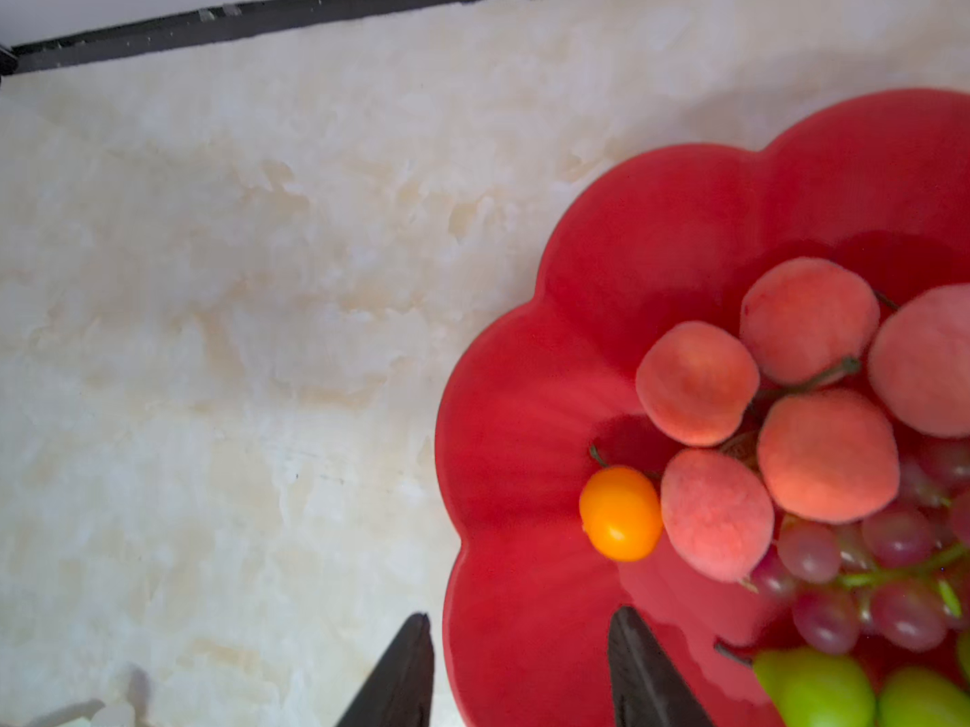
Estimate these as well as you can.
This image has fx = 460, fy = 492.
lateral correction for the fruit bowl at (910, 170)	right
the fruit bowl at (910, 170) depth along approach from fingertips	94 millimeters
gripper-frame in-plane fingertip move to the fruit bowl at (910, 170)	126 millimeters right, then 76 millimeters up
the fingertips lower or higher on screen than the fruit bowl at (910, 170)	lower
